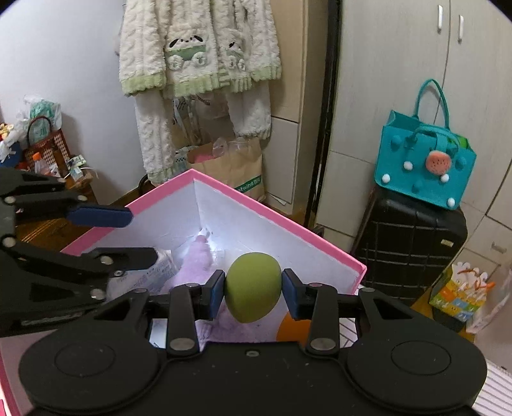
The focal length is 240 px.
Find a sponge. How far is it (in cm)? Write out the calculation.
Location: (253, 279)
Edge pixels: (252, 252), (252, 321)
Span in the image = 321 - 252 = 69 px
Actual span ~ 4.2 cm
Distance from the camera = focal length * actual span / span in the image = 240 * 4.2 / 69 = 14.6 cm
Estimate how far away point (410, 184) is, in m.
0.573
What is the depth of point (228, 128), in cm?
112.6
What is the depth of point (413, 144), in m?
0.498
